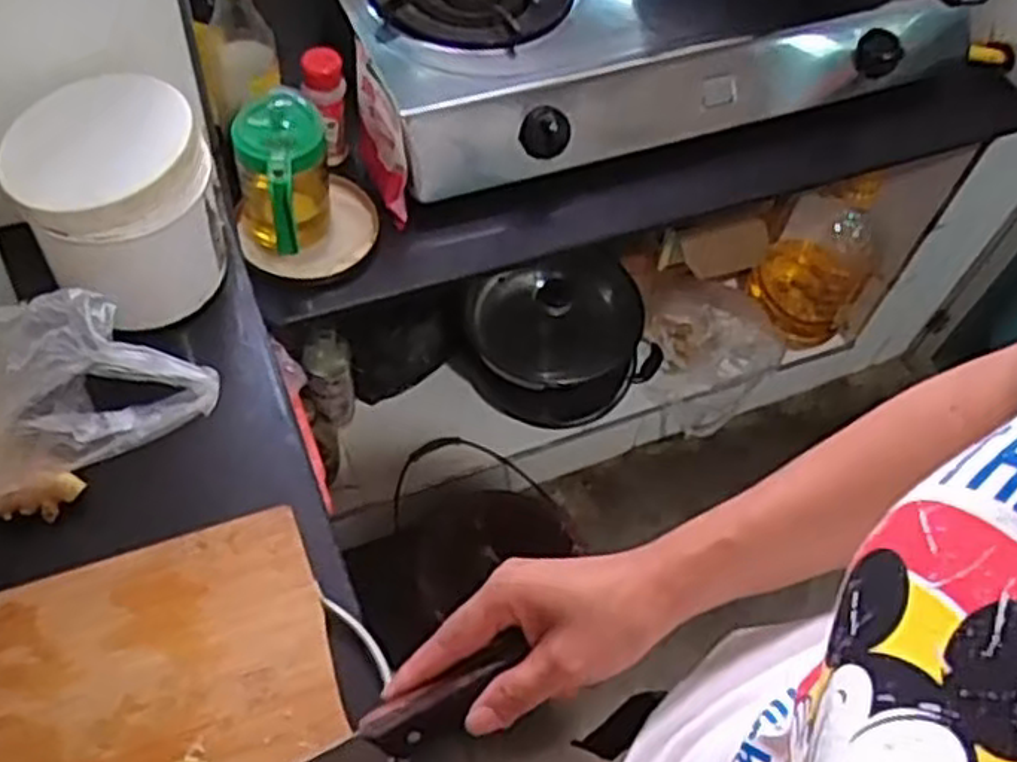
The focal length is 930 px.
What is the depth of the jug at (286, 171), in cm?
89.5
